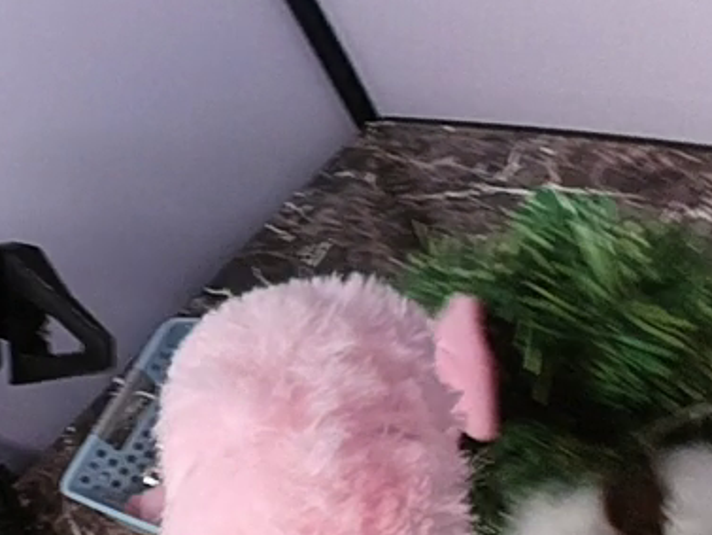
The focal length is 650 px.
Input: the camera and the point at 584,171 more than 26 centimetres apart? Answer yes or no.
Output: Yes.
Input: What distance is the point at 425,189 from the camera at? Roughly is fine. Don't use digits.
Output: Seventy-five centimetres.
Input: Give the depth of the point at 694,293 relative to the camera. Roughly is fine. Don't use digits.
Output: Sixteen centimetres.
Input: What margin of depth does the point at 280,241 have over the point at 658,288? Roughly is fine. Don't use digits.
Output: Sixty-four centimetres.
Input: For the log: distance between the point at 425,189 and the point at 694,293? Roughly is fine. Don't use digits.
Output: Sixty centimetres.
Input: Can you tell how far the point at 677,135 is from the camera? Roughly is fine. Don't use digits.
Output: Sixty-three centimetres.
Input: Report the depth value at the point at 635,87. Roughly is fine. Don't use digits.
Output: Sixty-three centimetres.
